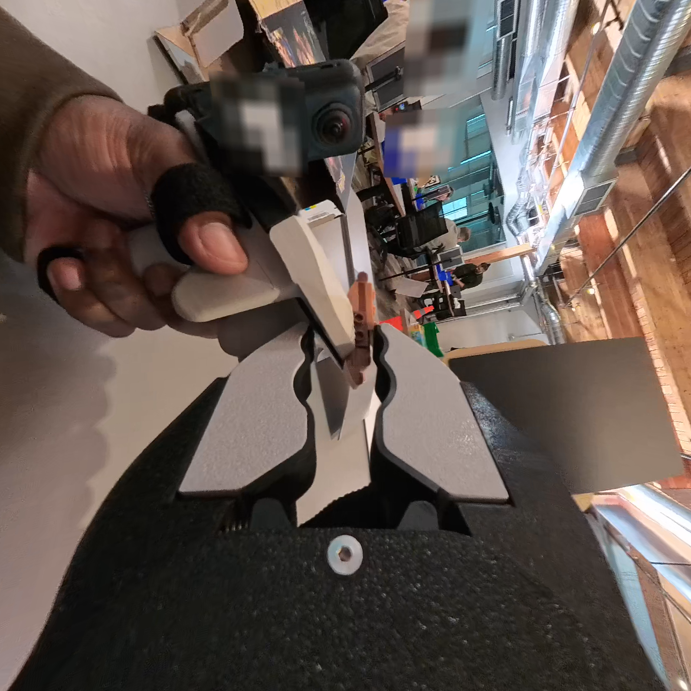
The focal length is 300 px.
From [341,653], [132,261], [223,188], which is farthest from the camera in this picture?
[132,261]

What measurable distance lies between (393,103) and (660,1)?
6.751 ft

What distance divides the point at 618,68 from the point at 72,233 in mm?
4066

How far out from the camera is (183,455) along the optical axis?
0.069 meters

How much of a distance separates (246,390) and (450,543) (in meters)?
0.064

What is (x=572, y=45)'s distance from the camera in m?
4.432

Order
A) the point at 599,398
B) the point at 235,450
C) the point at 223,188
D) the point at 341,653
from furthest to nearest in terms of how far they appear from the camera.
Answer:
the point at 599,398, the point at 223,188, the point at 235,450, the point at 341,653

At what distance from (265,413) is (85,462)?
16.8 centimetres

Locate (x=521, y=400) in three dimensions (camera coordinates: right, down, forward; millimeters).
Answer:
(360, 114, 609)

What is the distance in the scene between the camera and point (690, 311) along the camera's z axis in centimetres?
340.5

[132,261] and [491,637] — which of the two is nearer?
[491,637]

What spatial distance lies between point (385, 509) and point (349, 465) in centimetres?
13.2

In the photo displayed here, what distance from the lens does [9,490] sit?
0.477 ft

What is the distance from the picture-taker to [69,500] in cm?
16.5

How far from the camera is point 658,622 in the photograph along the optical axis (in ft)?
13.753

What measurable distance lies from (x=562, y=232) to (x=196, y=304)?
6075 mm

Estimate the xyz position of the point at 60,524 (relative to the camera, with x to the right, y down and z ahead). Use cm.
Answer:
(-15.2, 9.6, 16.0)

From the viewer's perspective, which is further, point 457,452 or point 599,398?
point 599,398

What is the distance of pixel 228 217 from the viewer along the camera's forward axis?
112 mm

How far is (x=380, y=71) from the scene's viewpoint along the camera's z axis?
1.634 metres

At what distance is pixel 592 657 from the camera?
0.040m

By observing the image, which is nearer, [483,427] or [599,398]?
[483,427]

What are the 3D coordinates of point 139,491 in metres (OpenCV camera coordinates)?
(-0.043, 0.031, 0.062)
